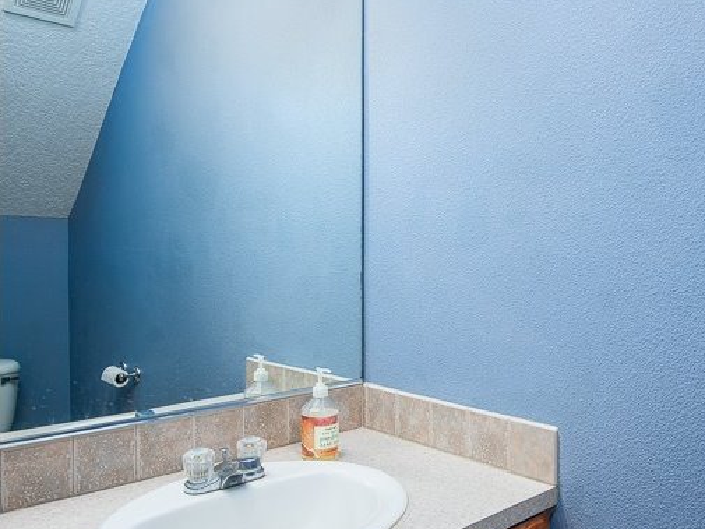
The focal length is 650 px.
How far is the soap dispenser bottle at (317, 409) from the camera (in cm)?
136.3
